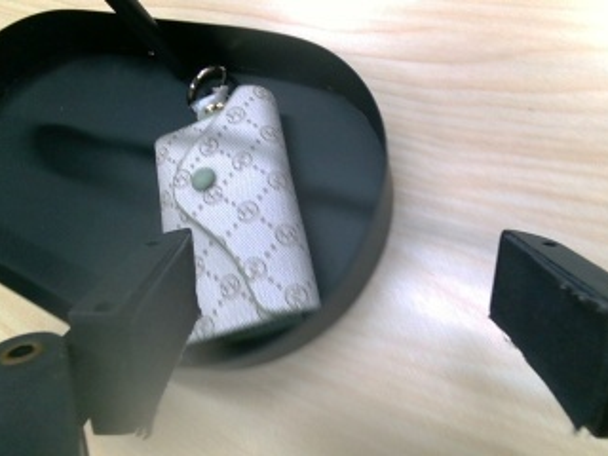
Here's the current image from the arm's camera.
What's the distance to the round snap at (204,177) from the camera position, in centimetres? Approx. 17.2 cm.
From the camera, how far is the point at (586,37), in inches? Approx. 7.0 in.
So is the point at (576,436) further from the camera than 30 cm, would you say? No.
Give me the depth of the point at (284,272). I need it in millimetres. Approx. 152 mm.
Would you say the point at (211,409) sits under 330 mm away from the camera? Yes.
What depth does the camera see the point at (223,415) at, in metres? Approx. 0.164 m.
